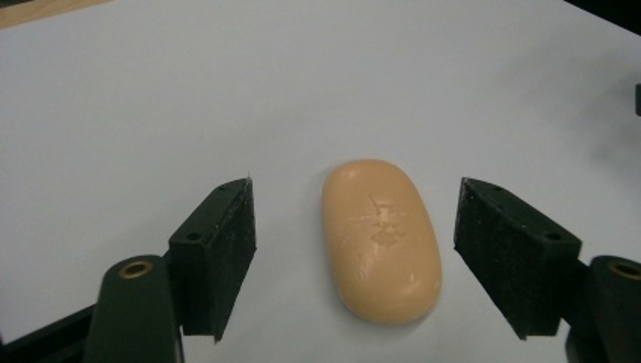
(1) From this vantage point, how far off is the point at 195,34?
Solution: 11.1 inches
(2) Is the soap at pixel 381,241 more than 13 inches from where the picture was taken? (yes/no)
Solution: No
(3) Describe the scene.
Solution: A smooth, rounded tan object that looks like a bar of soap lies on a plain white surface. Two dark gripper fingers reach in from the left and right, one on each side of it.
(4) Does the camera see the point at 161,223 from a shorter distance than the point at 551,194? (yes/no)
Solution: Yes
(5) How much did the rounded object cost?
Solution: Can't tell from the photo.
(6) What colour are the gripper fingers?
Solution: They are dark, close to black.
